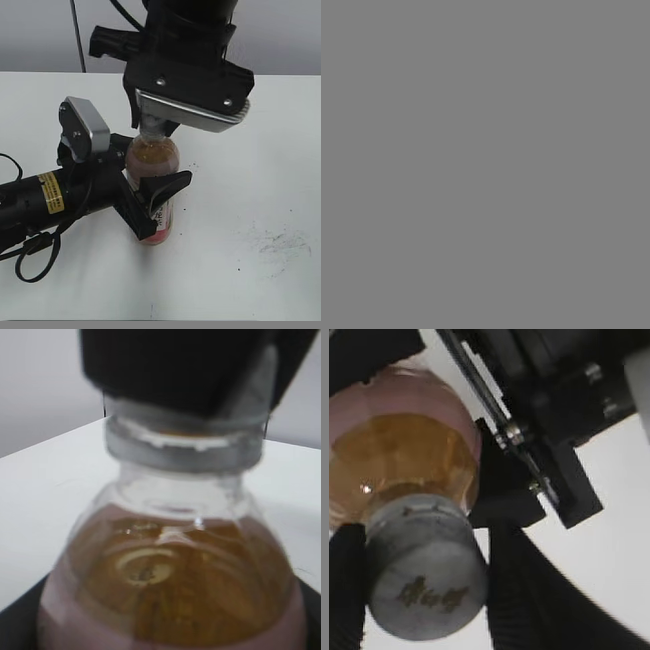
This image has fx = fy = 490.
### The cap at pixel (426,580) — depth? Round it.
11 cm

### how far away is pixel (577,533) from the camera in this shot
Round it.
43 cm

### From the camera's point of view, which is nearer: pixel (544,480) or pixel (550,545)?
Pixel (544,480)

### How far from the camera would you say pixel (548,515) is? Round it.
41 cm

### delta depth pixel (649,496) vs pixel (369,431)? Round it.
31 cm

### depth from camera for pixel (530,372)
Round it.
14 cm

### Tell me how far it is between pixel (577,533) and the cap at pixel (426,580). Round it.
33 cm

